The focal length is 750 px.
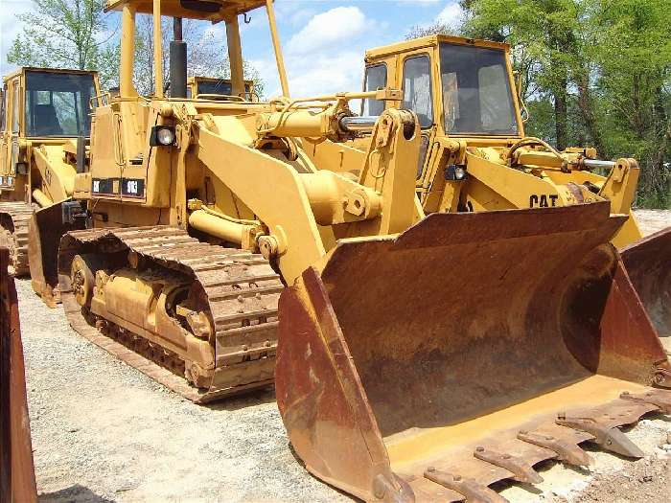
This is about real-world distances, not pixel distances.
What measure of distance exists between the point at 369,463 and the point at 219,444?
1.16 m

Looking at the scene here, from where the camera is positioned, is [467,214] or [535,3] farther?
[535,3]

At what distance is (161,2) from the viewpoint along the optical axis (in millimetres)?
6297

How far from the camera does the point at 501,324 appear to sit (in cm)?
479

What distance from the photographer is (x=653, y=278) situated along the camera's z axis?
643cm

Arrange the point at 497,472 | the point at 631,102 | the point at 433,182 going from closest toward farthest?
the point at 497,472, the point at 433,182, the point at 631,102

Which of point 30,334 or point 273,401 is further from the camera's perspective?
point 30,334

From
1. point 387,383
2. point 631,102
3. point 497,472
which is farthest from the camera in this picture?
point 631,102

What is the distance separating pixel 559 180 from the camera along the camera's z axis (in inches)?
337

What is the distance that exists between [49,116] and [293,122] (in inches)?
241

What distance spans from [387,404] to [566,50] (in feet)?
59.7

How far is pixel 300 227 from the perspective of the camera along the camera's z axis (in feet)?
15.1

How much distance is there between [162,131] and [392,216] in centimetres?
209

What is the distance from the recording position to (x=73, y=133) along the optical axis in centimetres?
1028

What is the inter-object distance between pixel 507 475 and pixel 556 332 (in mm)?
1762

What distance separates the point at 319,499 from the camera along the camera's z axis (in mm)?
3465

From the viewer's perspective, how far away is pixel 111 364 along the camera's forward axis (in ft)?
18.8

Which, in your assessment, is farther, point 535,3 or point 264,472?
point 535,3

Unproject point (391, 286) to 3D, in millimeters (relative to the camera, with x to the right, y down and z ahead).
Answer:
(303, 192, 4055)

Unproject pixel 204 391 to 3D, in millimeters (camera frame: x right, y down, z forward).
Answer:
(-847, 906, 4848)

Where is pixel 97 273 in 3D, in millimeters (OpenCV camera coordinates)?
(-2024, 187, 6367)

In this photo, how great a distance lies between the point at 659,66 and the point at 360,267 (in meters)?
17.1

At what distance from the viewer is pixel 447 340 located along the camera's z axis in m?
4.54
